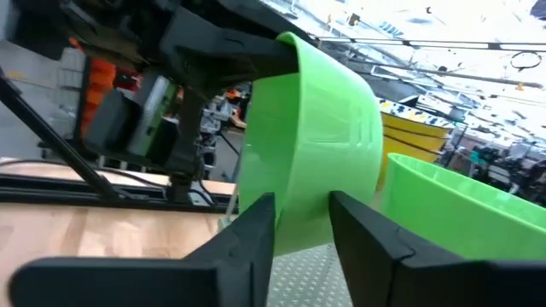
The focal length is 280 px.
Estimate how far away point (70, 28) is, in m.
0.17
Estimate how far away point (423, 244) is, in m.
0.06
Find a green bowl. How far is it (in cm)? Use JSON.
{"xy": [311, 153], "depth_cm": 10.1}
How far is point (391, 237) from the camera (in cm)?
6.7
